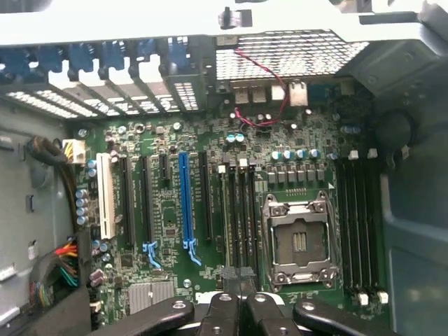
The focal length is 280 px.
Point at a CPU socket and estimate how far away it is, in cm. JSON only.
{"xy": [297, 229], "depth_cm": 29.2}
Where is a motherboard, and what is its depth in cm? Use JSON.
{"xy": [203, 201], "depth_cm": 28.3}
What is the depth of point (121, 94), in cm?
21.8
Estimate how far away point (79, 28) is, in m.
0.143
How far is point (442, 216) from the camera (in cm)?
22.2
